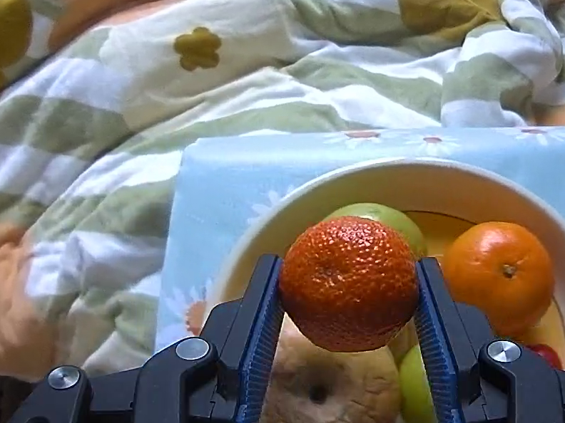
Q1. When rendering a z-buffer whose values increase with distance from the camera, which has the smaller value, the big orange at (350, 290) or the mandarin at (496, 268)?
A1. The big orange

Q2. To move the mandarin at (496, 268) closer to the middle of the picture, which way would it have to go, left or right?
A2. Left

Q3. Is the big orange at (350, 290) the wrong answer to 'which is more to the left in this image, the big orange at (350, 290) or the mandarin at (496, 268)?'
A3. No

